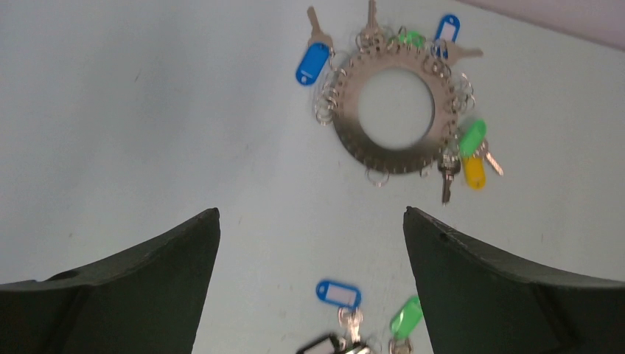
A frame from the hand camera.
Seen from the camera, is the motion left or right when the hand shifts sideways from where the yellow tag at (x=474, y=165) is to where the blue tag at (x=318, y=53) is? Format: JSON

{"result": "left"}

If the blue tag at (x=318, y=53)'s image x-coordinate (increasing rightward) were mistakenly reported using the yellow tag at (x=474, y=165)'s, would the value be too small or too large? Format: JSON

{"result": "too large"}

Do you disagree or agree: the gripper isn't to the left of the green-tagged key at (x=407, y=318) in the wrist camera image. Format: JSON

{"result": "disagree"}

